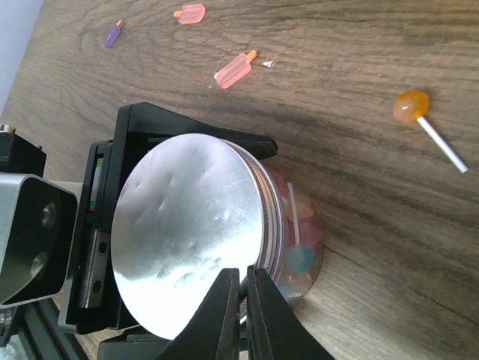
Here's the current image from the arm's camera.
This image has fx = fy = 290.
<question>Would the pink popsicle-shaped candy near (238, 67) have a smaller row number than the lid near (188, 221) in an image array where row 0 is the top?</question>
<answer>yes</answer>
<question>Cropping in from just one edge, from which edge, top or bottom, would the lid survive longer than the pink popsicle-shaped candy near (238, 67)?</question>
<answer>top</answer>
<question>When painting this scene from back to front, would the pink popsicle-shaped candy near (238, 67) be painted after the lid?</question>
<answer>no</answer>
